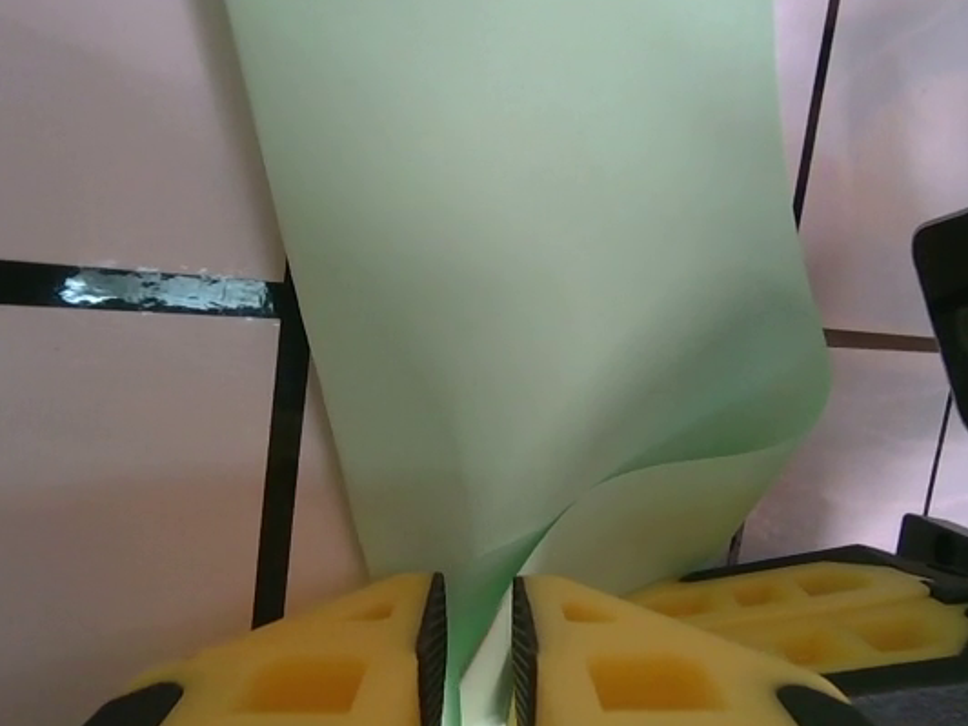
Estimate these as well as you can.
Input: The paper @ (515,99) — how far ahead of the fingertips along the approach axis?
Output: ~2.9 cm
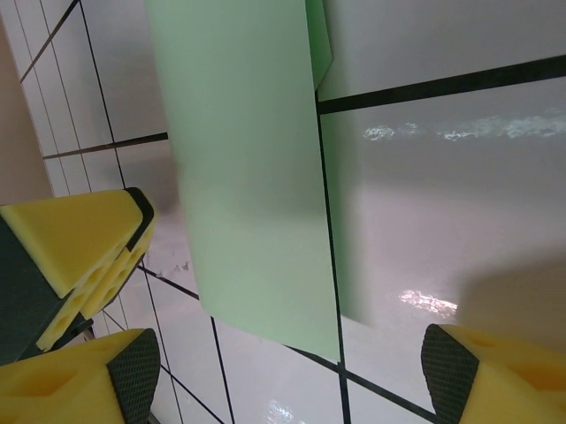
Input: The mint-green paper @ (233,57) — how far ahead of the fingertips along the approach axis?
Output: ~7.4 cm
